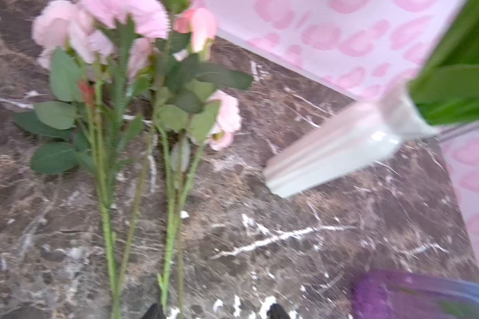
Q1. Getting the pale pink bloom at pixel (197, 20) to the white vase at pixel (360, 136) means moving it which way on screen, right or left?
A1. right

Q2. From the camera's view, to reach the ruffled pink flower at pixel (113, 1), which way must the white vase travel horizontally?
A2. left

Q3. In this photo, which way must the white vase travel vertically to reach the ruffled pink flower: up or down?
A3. up

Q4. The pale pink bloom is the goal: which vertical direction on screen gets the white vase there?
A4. up

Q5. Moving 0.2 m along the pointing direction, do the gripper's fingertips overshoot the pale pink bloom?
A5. No

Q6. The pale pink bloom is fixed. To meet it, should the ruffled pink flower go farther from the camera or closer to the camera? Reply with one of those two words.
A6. farther

